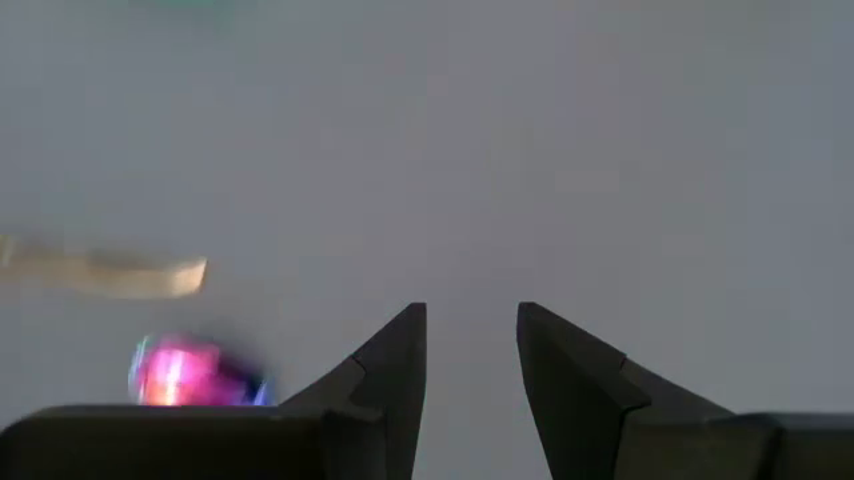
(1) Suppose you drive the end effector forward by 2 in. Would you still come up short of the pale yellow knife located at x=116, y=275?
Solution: yes
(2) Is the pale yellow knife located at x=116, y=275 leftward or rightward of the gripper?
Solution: Confirmed: left.
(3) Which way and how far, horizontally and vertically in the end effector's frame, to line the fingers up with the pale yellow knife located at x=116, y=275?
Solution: Move the gripper 6.9 in to the left and 1.4 in down.
